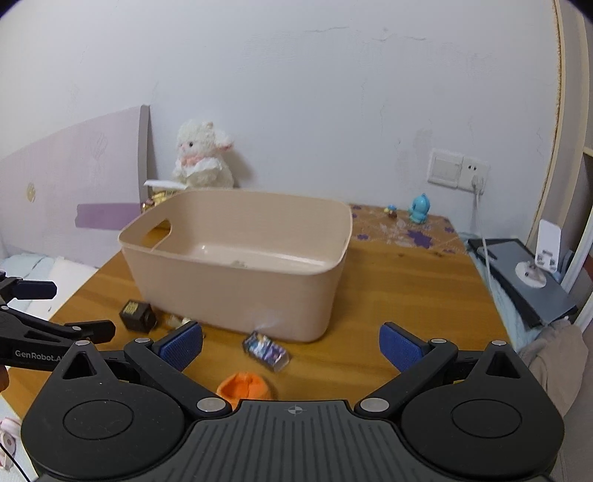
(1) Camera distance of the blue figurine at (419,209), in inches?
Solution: Maybe 24.0 inches.
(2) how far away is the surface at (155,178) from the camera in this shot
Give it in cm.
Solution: 77.7 centimetres or so.
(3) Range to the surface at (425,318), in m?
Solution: 0.365 metres.
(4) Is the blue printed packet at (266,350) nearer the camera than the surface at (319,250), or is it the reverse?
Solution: Should be the blue printed packet at (266,350).
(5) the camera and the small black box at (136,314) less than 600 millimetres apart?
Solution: Yes
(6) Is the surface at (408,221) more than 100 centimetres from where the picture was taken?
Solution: No
